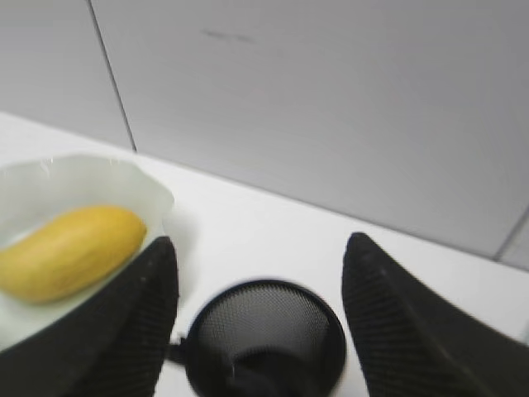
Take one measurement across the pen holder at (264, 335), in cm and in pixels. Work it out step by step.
True span ≈ 8.1 cm
Edge pixels: (186, 338), (345, 338)
Apparent span = 345 - 186 = 159 px
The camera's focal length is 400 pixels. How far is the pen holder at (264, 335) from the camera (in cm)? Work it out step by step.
Depth = focal length · true span / apparent span = 400 · 8.1 / 159 = 20.4 cm
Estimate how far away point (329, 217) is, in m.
0.39
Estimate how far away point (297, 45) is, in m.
0.30
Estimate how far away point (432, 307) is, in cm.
8.1
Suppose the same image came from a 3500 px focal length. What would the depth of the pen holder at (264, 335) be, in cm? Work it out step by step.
Depth = focal length · true span / apparent span = 3500 · 8.1 / 159 = 178.3 cm
